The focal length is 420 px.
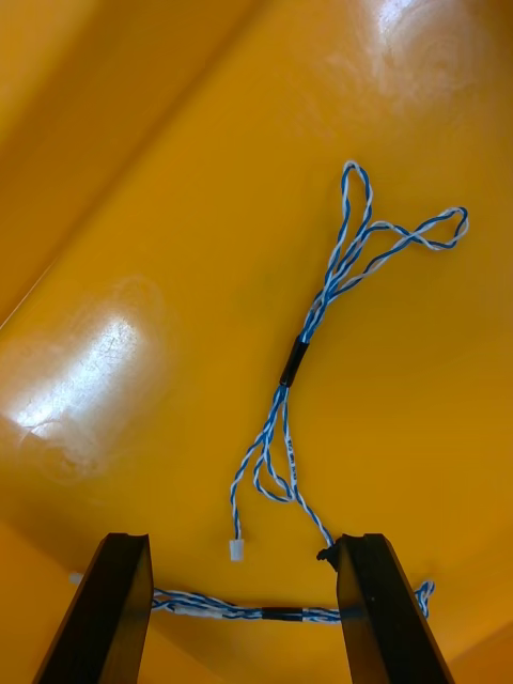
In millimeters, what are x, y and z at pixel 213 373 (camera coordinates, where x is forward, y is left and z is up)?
(169, 14, -13)

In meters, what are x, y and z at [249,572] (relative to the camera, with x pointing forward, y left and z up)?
(0.196, -0.001, -0.108)

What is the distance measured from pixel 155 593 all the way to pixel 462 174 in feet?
0.715

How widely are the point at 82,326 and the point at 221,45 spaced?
0.110m

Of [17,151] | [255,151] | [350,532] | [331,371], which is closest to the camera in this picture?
[17,151]

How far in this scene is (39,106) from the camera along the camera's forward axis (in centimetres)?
9.4

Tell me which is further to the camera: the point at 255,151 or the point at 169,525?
the point at 169,525

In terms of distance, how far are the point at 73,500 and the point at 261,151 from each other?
0.167 meters

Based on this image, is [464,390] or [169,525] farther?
[169,525]

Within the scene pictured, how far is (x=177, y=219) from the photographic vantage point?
0.153 metres

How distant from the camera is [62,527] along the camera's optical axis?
0.635 ft

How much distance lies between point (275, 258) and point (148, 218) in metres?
0.048

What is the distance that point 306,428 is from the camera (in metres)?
0.174

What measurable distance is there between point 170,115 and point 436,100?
0.292 ft

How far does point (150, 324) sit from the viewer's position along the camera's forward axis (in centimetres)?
16.4

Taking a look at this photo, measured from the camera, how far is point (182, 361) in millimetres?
168

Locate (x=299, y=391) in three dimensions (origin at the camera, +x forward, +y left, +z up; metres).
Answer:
(0.170, -0.021, -0.020)

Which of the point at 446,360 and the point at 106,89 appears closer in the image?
the point at 106,89

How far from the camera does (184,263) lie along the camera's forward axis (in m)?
0.157

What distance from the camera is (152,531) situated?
7.57 inches

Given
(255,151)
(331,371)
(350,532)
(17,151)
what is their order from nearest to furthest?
(17,151) < (255,151) < (331,371) < (350,532)

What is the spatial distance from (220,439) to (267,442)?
0.020m

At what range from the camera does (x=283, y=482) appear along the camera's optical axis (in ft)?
0.594
